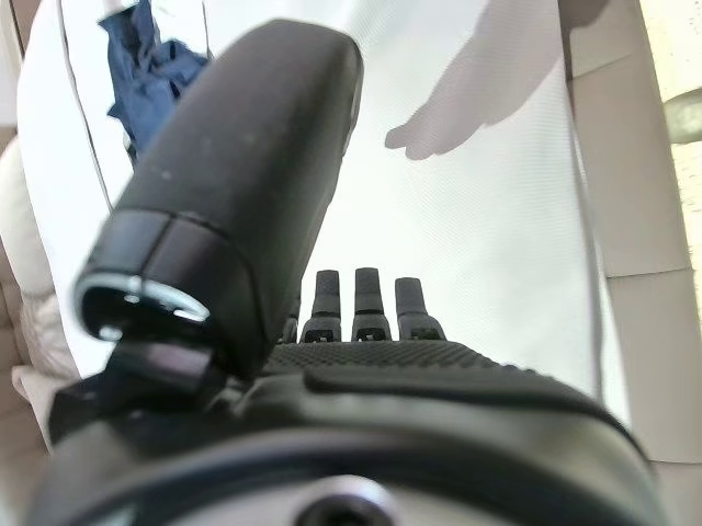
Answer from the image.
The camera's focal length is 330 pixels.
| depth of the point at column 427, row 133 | 12 inches |
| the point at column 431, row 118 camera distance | 12 inches |
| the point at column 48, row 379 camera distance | 56 inches |
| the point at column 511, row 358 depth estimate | 12 inches |
